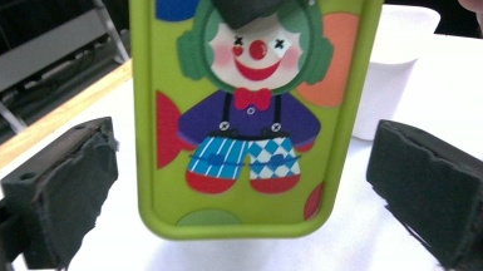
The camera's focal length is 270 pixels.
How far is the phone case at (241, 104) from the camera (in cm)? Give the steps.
Actual size ≈ 6.8 cm
Edge pixels: (136, 104), (358, 104)
Size in pixels = 358 − 136 = 222 px
Depth = focal length × actual size / size in pixels = 270 × 6.8 / 222 = 8.3 cm
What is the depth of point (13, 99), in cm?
186.0
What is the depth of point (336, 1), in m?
0.070
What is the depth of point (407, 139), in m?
0.089
